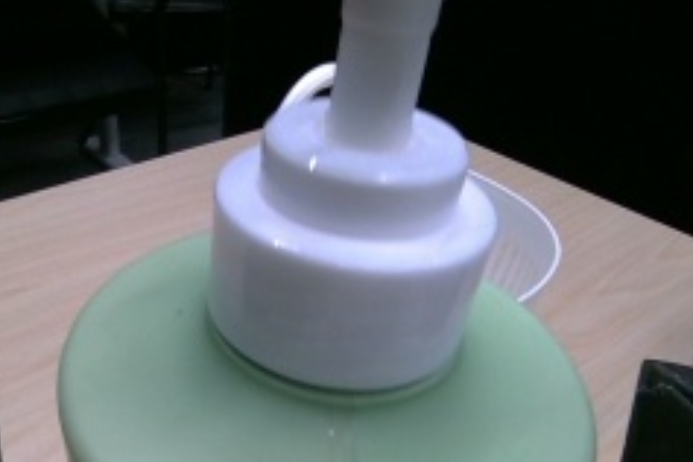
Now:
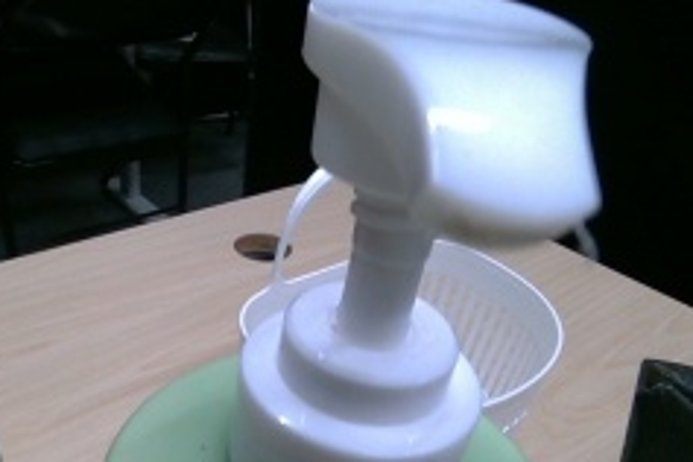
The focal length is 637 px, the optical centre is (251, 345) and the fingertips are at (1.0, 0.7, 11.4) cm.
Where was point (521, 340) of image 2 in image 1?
[518, 261]
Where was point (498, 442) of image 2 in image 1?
[509, 305]
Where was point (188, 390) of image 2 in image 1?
[163, 262]
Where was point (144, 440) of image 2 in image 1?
[114, 309]
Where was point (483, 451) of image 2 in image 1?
[494, 313]
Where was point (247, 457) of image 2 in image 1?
[229, 304]
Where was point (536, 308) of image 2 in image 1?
[533, 223]
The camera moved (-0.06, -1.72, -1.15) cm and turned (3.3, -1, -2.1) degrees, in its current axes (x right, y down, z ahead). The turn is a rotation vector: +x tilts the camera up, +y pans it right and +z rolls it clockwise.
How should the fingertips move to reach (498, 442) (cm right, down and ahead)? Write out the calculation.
Same point in image 1: (509, 305)
Lens distortion: small
With the camera's turn undone = (509, 305) rotated by (-3.3, 1, 2.1) degrees = (522, 351)
Parallax in y = 351 − 442 = -91 px
Pixels from centre = 351 − 345 = 6 px
Depth = (focal length × move down − pixels from centre × move ahead) / parallax = (637 × (-1.72) − 6 × (-1.15)) / (-91) = (-1095.64 − (-6.9)) / (-91) = -1088.74 / (-91) = 12.0 cm
Right of the camera = (x − centre x) × depth / focal length = (498 − 251) × 12.0 / 637 = 4.7 cm
Down from the camera = (y − centre y) × depth / focal length = (442 − 345) × 12.0 / 637 = 1.8 cm
Offset = (right, down, depth) − fingertips = (4.7, 1.8, 12.0) − (1.0, 0.7, 11.4) = (3.7, 1.1, 0.6) cm
Would the fingertips close on that exact spot? maybe
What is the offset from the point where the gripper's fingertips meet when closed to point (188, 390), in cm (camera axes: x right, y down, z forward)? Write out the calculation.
Same point in image 1: (163, 262)
Lens distortion: small
With the camera's turn undone = (163, 262) rotated by (-3.3, 1, 2.1) degrees = (177, 296)
Parallax in y = 296 − 390 = -94 px
Pixels from centre = 296 − 345 = -49 px
Depth = (focal length × move down − pixels from centre × move ahead) / parallax = (637 × (-1.72) − (-49) × (-1.15)) / (-94) = (-1095.64 − 56.35) / (-94) = -1151.99 / (-94) = 12.3 cm
Right of the camera = (x − centre x) × depth / focal length = (188 − 251) × 12.3 / 637 = -1.2 cm
Down from the camera = (y − centre y) × depth / focal length = (390 − 345) × 12.3 / 637 = 0.9 cm
Offset = (right, down, depth) − fingertips = (-1.2, 0.9, 12.3) − (1.0, 0.7, 11.4) = (-2.2, 0.2, 0.9) cm
Would the fingertips close on that exact spot? maybe
